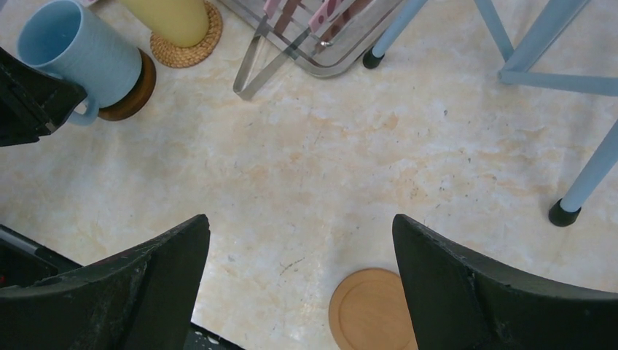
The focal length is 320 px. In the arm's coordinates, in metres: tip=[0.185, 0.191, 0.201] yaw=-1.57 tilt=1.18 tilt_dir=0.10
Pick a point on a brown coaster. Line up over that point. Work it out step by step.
Brown coaster: at (369, 322)
Where the gripper would land: (344, 249)
Error right in the picture: about 0.023 m
Error up in the picture: about -0.069 m
Picture right, in the arm's axes = (cos(yaw), sin(yaw)) = (cos(-1.57), sin(-1.57)) = (0.001, -1.000)
Picture up, in the arm's axes = (-sin(yaw), cos(yaw)) = (1.000, 0.001)
Move = error right * picture right + error up * picture up = 0.023 * (0.001, -1.000) + (-0.069) * (1.000, 0.001) = (-0.069, -0.023) m
Goal = tip + move = (0.185, 0.191) + (-0.069, -0.023) = (0.116, 0.168) m
Distance to move = sqrt((-0.069)^2 + (-0.023)^2) = 0.073 m
Lined up to begin with (within 0.02 m)? 0.073 >= 0.02, so no
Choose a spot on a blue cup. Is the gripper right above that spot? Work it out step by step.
Blue cup: at (71, 47)
Where the gripper would land: (344, 249)
Error right in the picture: about -0.267 m
Error up in the picture: about 0.203 m
Picture right, in the arm's axes = (cos(yaw), sin(yaw)) = (cos(-1.57), sin(-1.57)) = (0.001, -1.000)
Picture up, in the arm's axes = (-sin(yaw), cos(yaw)) = (1.000, 0.001)
Move = error right * picture right + error up * picture up = -0.267 * (0.001, -1.000) + 0.203 * (1.000, 0.001) = (0.203, 0.267) m
Goal = tip + move = (0.185, 0.191) + (0.203, 0.267) = (0.388, 0.458) m
Distance to move = sqrt(0.203^2 + 0.267^2) = 0.335 m
Lined up (within 0.02 m)? 0.335 >= 0.02, so no
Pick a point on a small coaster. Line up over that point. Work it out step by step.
Small coaster: at (130, 105)
Where the gripper would land: (344, 249)
Error right in the picture: about -0.272 m
Error up in the picture: about 0.186 m
Picture right, in the arm's axes = (cos(yaw), sin(yaw)) = (cos(-1.57), sin(-1.57)) = (0.001, -1.000)
Picture up, in the arm's axes = (-sin(yaw), cos(yaw)) = (1.000, 0.001)
Move = error right * picture right + error up * picture up = -0.272 * (0.001, -1.000) + 0.186 * (1.000, 0.001) = (0.186, 0.272) m
Goal = tip + move = (0.185, 0.191) + (0.186, 0.272) = (0.371, 0.463) m
Distance to move = sqrt(0.186^2 + 0.272^2) = 0.330 m
Lined up to begin with (within 0.02 m)? 0.330 >= 0.02, so no
